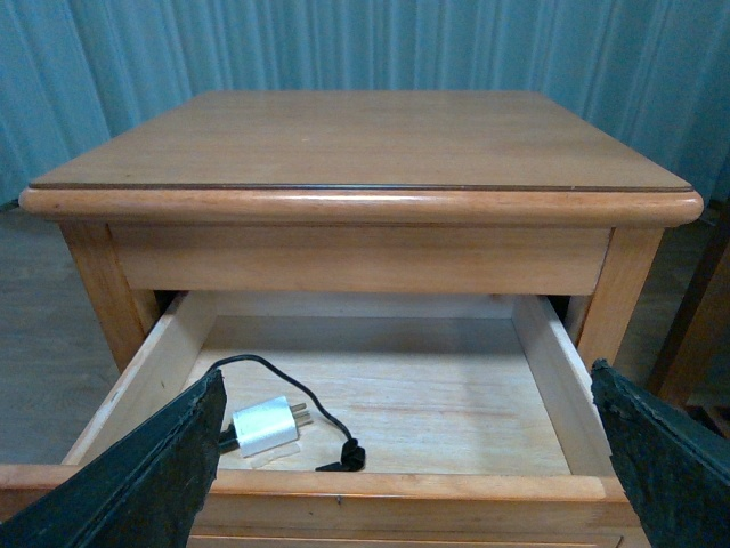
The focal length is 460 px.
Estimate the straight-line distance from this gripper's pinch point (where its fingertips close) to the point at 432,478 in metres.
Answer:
0.148

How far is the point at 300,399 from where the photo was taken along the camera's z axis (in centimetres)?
40.9

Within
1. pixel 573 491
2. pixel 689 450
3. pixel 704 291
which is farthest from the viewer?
pixel 704 291

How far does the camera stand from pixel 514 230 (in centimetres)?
32.7

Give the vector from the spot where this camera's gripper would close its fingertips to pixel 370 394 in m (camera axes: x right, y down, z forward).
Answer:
(-0.004, 0.081, 0.311)

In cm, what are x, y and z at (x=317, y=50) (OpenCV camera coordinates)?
(-13.5, -64.5, 127.5)

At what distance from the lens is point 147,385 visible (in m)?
0.355

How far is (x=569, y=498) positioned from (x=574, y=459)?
0.134 meters

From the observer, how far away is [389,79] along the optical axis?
131.8 cm

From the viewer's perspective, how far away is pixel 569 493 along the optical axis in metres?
0.216

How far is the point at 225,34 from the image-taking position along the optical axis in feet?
4.108

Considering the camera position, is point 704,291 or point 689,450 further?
point 704,291

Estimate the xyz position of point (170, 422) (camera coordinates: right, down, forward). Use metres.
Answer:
(-0.034, 0.025, 0.079)

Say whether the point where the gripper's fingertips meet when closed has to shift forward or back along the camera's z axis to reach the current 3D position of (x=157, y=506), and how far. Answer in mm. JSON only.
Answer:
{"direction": "back", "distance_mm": 27}

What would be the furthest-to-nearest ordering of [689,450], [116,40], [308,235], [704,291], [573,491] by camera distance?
[116,40], [704,291], [308,235], [573,491], [689,450]

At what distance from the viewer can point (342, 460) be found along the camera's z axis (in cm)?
34.1

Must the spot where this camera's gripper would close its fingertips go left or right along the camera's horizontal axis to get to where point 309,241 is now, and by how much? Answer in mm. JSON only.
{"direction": "left", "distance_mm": 49}

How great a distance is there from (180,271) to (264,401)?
13.7 centimetres

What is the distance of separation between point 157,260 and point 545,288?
30.6cm

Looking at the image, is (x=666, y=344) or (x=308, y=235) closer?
(x=308, y=235)

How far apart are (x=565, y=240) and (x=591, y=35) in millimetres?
1219

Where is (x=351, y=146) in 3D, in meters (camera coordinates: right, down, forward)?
(-0.012, -0.117, 0.401)

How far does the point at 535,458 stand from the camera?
35.1 centimetres

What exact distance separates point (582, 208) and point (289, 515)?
10.40 inches

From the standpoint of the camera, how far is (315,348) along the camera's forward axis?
0.464 meters

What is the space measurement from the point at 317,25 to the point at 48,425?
3.723ft

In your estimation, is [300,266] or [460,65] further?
[460,65]
